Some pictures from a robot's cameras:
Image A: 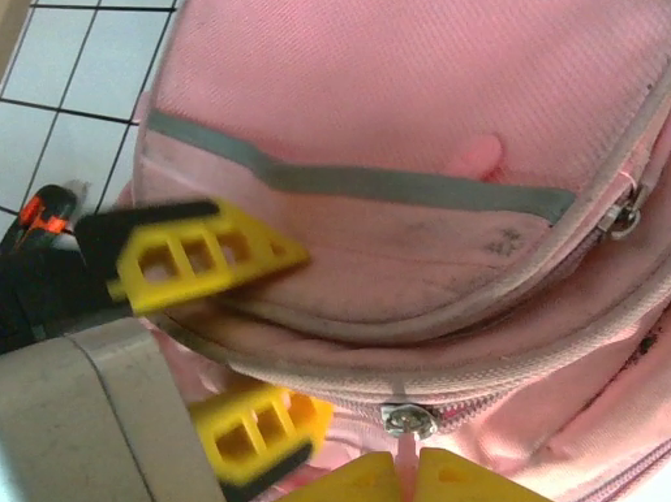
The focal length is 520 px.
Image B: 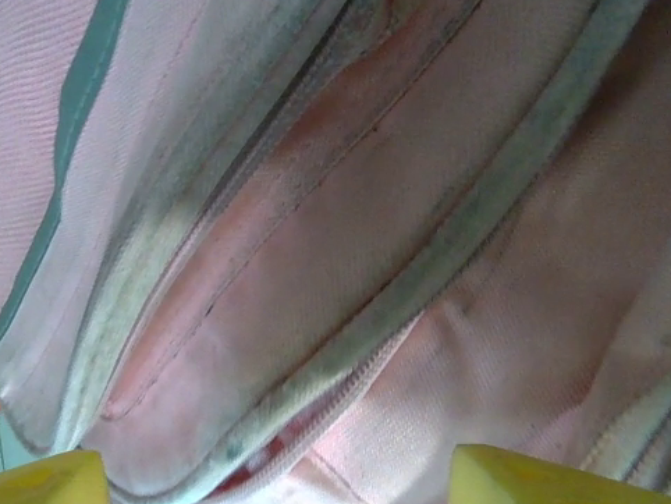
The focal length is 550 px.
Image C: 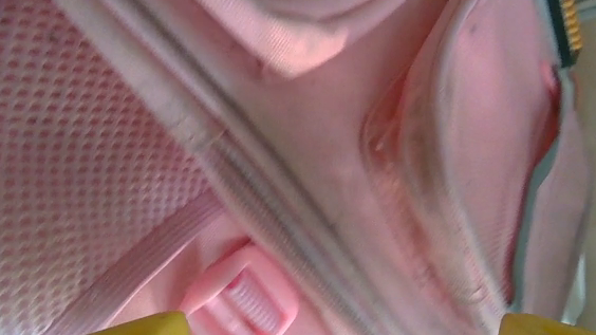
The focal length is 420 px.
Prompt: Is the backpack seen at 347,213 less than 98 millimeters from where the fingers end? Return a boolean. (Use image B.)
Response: true

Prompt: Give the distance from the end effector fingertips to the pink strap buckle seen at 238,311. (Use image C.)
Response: 53 millimeters

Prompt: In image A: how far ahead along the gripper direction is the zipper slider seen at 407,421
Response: 23 millimeters

